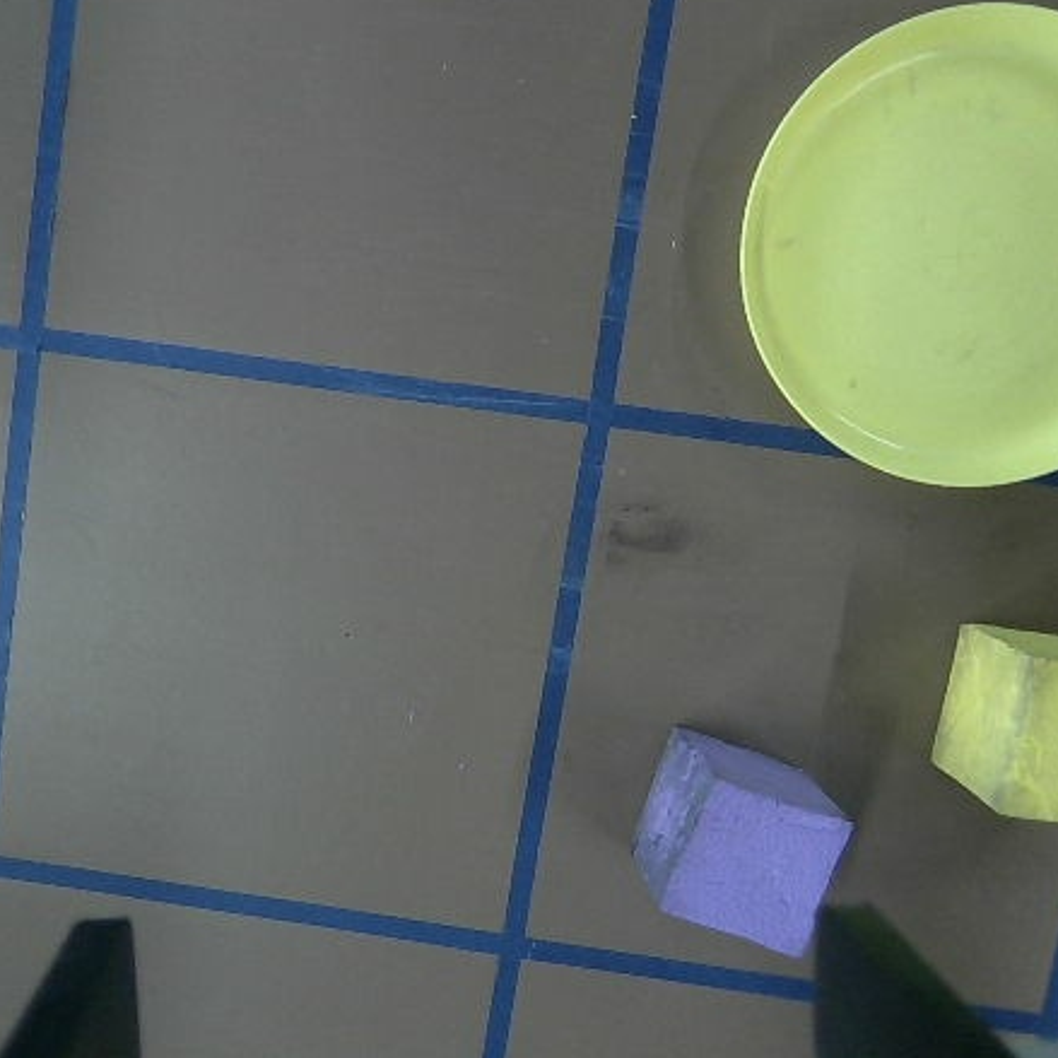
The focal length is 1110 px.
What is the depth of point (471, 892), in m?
0.495
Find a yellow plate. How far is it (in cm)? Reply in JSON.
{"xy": [955, 237], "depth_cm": 44.6}
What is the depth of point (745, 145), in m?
0.449
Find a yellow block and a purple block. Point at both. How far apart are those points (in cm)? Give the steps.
Yellow block: at (1049, 729), depth ≈ 41.2 cm
Purple block: at (743, 842), depth ≈ 41.9 cm
Gap across the image ≈ 12.0 cm
Depth gap = 41.9 − 41.2 = 0.7 cm
Distance = √(gap across the image² + depth gap²) = √(12.0² + 0.7²) = 12.0 cm
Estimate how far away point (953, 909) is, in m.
0.483
